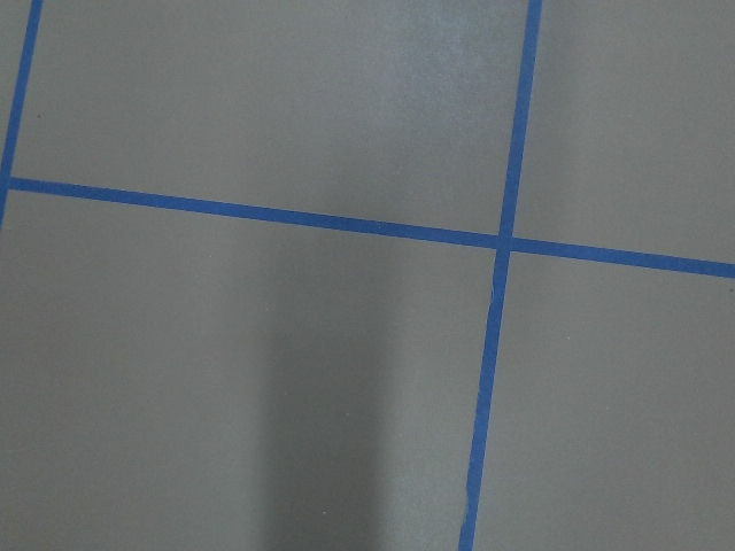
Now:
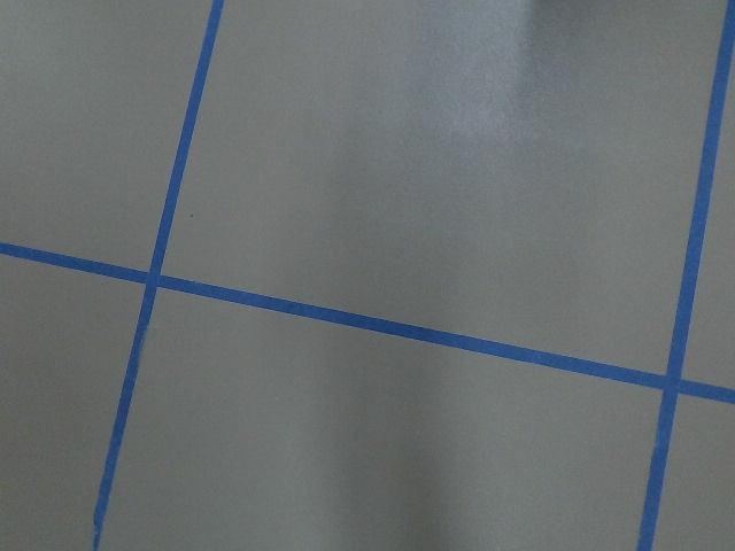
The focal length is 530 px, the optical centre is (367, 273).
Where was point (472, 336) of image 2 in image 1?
[316, 213]
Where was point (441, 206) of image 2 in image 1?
[282, 88]
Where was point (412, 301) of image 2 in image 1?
[258, 183]
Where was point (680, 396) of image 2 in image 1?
[512, 254]
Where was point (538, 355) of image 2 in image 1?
[379, 225]
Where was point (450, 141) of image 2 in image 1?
[288, 25]
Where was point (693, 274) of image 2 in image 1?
[521, 138]
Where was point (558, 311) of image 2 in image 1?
[397, 182]
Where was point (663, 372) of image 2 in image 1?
[496, 232]
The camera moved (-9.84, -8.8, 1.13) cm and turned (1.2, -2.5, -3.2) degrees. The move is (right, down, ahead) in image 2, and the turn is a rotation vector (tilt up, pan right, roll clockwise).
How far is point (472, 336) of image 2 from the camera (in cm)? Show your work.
Same point in image 1: (316, 213)
Lens distortion: small
Corrected for the turn = (316, 213) rotated by (-1.2, 2.5, 3.2) degrees = (342, 222)
Parallax in x = 342 - 472 = -130 px
Pixels from centre = 342 - 367 = -25 px
Depth = (focal length * move right - pixels from centre * move ahead) / parallax = (530 * (-9.84) - (-25) * 1.13) / (-130) = (-5215.2 - (-28.25)) / (-130) = -5186.95 / (-130) = 39.9 cm
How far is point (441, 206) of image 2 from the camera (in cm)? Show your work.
Same point in image 1: (282, 88)
Lens distortion: small
Corrected for the turn = (282, 88) rotated by (-1.2, 2.5, 3.2) degrees = (316, 98)
Parallax in x = 316 - 441 = -125 px
Pixels from centre = 316 - 367 = -51 px
Depth = (focal length * move right - pixels from centre * move ahead) / parallax = (530 * (-9.84) - (-51) * 1.13) / (-125) = (-5215.2 - (-57.63)) / (-125) = -5157.57 / (-125) = 41.3 cm
